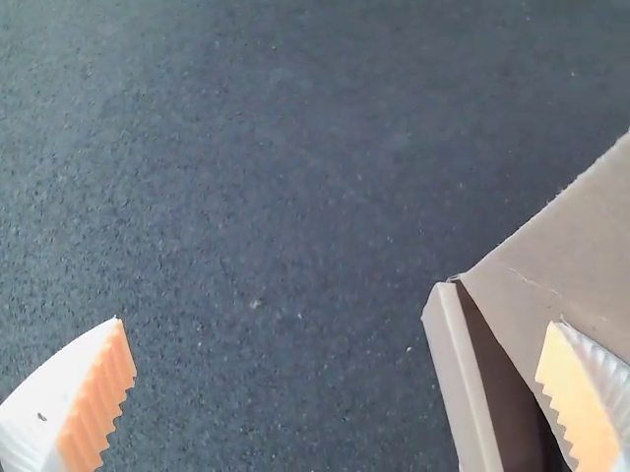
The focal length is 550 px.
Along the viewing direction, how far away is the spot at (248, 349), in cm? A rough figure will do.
26 cm
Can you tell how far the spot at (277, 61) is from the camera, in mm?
316 mm
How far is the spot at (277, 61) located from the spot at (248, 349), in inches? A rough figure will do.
7 in
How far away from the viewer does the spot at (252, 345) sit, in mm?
265 mm
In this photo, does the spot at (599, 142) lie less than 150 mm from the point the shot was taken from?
no
